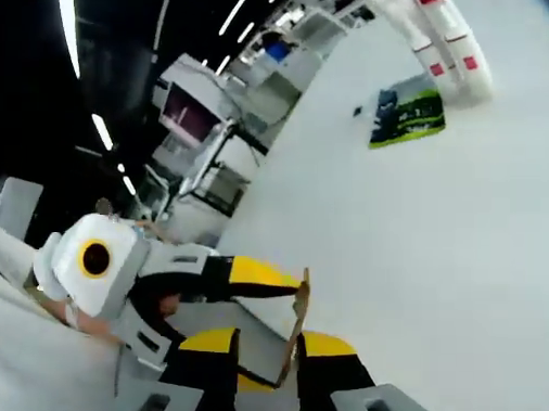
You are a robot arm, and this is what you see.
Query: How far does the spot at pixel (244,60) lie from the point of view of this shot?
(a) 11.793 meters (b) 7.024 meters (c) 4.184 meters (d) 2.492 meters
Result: c
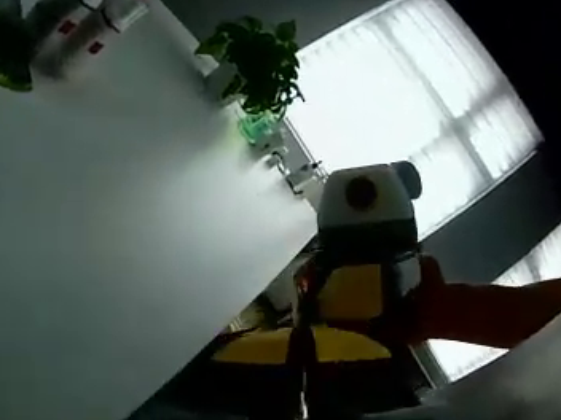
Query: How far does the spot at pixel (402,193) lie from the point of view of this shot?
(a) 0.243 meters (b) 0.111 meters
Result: a
